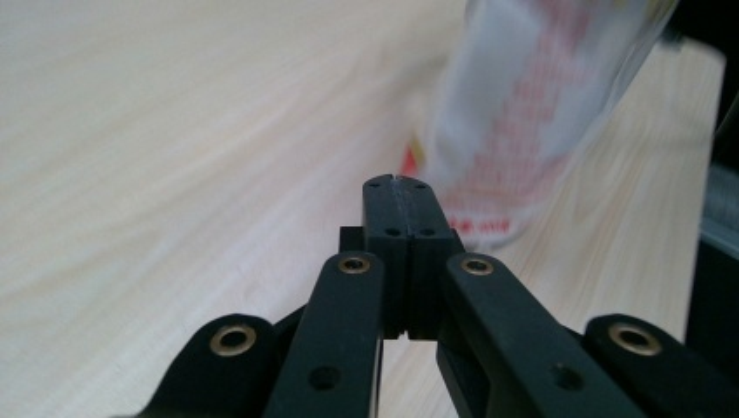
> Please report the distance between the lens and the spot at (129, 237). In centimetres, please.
It's about 18.7 cm away.
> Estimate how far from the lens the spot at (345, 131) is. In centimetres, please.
25.5 cm.
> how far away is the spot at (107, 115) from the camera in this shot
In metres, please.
Maybe 0.241 m.
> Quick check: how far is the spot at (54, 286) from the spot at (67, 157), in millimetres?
I get 86 mm.
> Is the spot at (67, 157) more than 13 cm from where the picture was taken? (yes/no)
Yes.
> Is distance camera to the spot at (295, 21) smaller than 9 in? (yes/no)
No.
